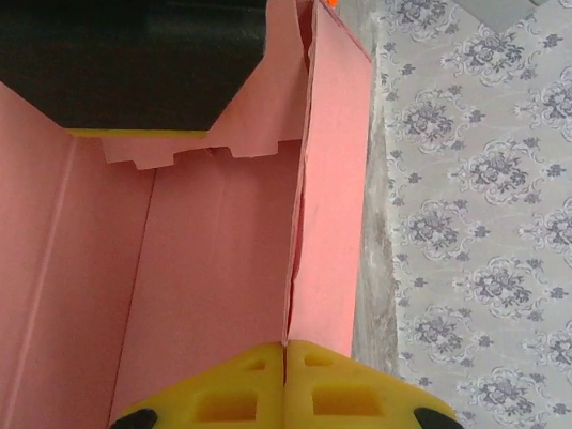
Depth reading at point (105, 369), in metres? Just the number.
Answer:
0.162
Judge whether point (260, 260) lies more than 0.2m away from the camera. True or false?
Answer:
False.
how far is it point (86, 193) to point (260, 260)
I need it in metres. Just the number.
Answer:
0.072
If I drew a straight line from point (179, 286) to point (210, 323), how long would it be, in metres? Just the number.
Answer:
0.019
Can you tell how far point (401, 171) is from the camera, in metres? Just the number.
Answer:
0.462
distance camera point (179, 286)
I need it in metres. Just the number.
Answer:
0.155
